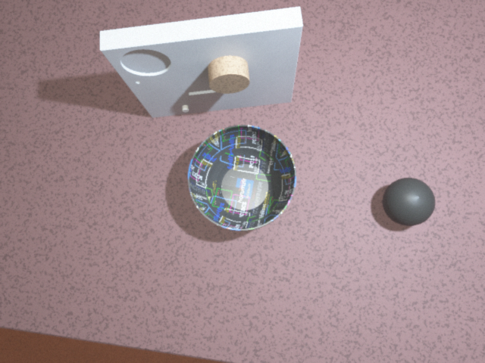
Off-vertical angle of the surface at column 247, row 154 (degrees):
44
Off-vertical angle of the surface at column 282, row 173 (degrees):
33
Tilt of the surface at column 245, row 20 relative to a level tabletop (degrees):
0
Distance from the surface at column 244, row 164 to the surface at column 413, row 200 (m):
0.205
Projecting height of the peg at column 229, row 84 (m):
0.021
